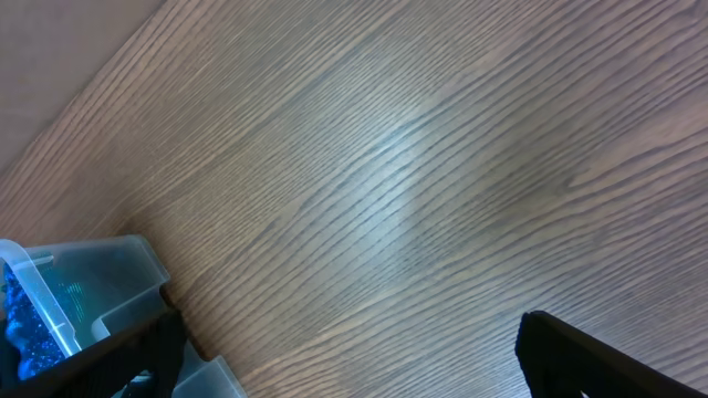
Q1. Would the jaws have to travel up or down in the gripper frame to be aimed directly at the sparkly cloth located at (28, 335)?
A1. down

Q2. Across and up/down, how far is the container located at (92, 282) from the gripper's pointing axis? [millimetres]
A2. left: 241 mm, down: 138 mm

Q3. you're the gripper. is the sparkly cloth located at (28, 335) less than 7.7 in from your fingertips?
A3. no

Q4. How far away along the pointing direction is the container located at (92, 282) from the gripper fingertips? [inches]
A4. 7.6 in

